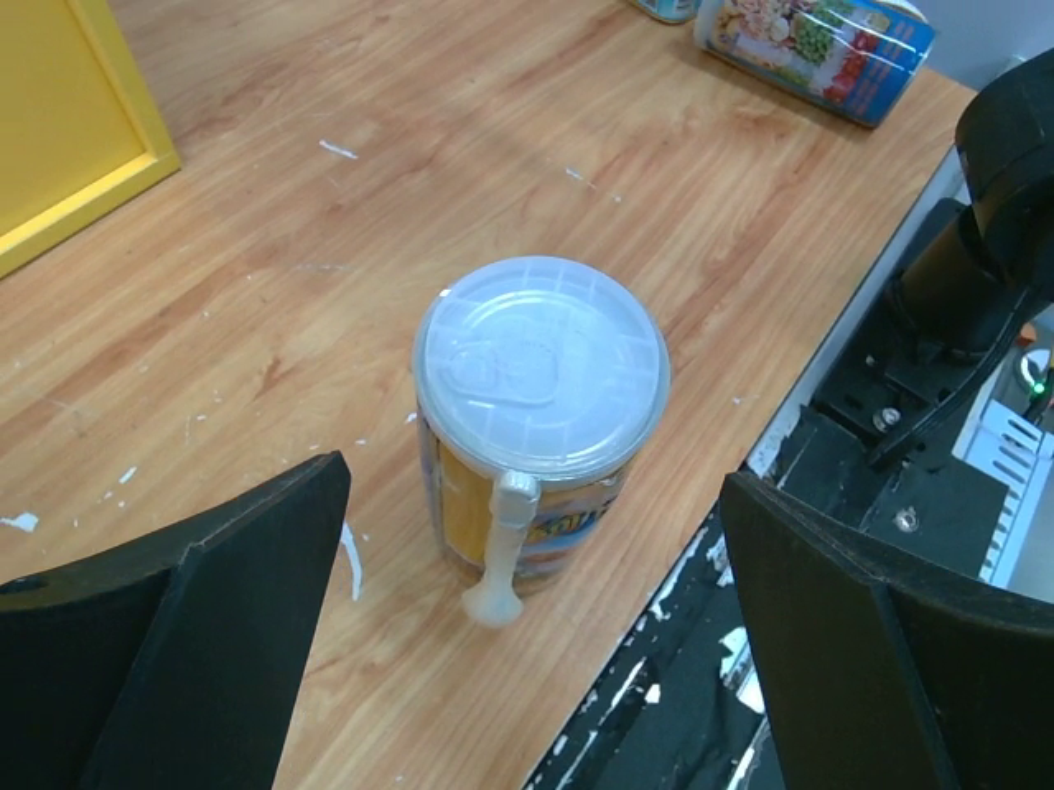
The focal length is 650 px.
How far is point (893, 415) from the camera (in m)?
0.326
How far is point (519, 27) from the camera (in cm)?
46.3
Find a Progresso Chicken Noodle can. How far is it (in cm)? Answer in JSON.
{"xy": [847, 56], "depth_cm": 40.8}
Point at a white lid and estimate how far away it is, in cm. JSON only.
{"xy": [539, 357], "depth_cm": 16.4}
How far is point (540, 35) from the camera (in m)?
0.460
